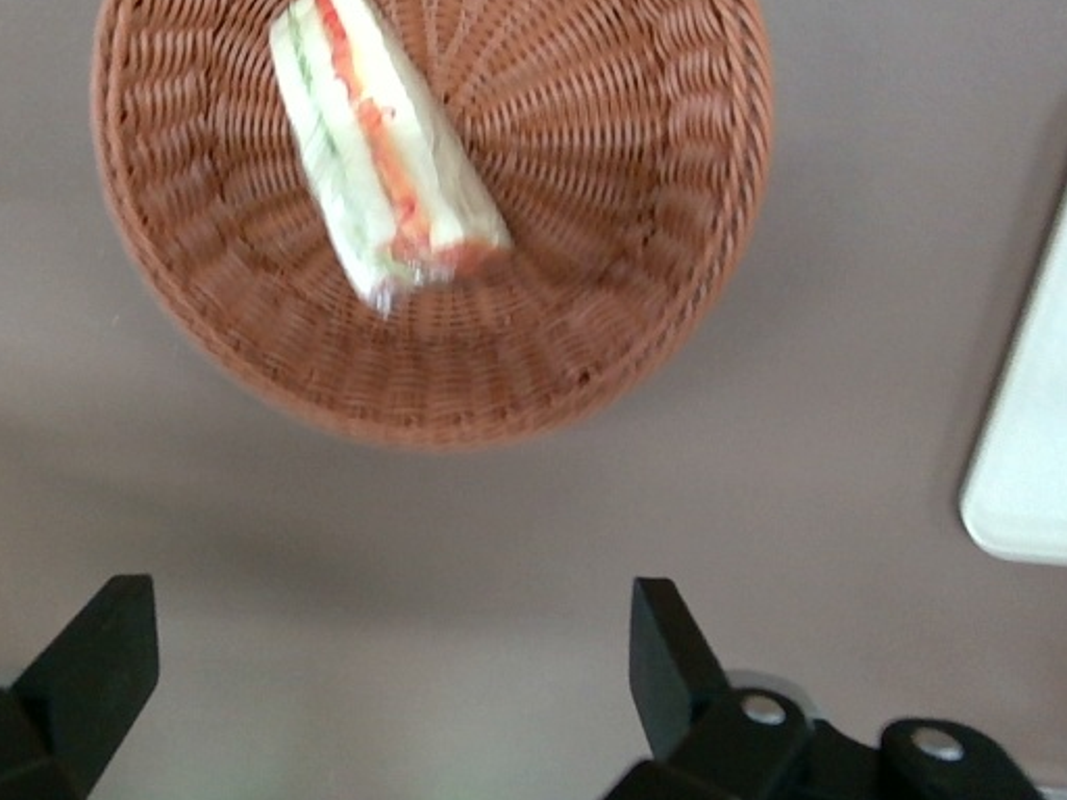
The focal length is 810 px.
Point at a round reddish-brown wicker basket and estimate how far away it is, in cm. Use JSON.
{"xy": [622, 298], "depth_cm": 39.1}
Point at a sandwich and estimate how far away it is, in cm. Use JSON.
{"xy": [382, 140], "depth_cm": 30.5}
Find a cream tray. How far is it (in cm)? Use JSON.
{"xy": [1059, 405], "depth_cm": 42.2}
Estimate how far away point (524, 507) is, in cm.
47.2
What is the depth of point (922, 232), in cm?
39.7
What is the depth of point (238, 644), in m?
0.525
